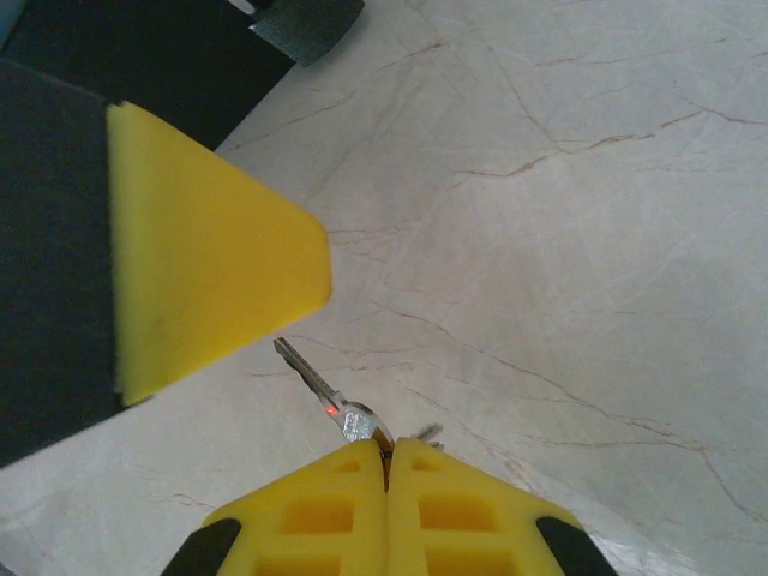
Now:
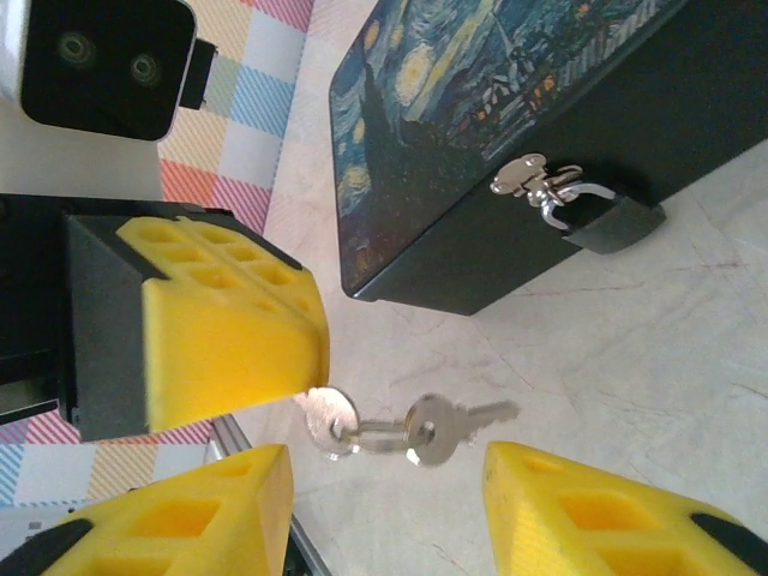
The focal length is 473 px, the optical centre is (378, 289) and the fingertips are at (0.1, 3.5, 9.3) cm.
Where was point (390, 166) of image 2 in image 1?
out of view
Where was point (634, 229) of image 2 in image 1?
[331, 15]
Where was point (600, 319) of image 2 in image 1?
[316, 149]
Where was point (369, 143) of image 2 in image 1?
out of view
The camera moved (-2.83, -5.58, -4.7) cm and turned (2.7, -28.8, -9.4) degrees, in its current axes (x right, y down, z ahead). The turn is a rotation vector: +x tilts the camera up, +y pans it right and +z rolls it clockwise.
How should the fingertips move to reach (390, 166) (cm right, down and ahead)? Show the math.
Match in image 1: out of view, so can't triangulate
Depth by eye: about 24.0 cm
Right of the camera = (x - centre x) * depth / focal length = (390 - 378) * 24.0 / 473 = 0.6 cm
Down from the camera = (y - centre y) * depth / focal length = (166 - 289) * 24.0 / 473 = -6.2 cm
From the fingertips = (right, down, depth) - fingertips = (0.6, -6.2, 24.0) - (0.1, 3.5, 9.3) = (0.5, -9.7, 14.7) cm
Between the fingers? no
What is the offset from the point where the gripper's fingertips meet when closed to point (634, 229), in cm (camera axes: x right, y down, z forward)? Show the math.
Match in image 1: (331, 15)
Lens distortion: small
With the camera's turn undone = (331, 15) rotated by (-2.7, 28.8, 9.4) degrees = (627, 34)
Disparity in y = 34 - 229 = -195 px
Pixels from centre = 34 - 289 = -255 px
Depth = (focal length * move down - pixels from centre * move ahead) / disparity = (473 * (-5.58) - (-255) * (-4.7)) / (-195) = (-2639.34 - 1198.5) / (-195) = -3837.84 / (-195) = 19.7 cm
Right of the camera = (x - centre x) * depth / focal length = (634 - 378) * 19.7 / 473 = 10.7 cm
Down from the camera = (y - centre y) * depth / focal length = (229 - 289) * 19.7 / 473 = -2.5 cm
From the fingertips = (right, down, depth) - fingertips = (10.7, -2.5, 19.7) - (0.1, 3.5, 9.3) = (10.6, -6.0, 10.4) cm
Between the fingers? no
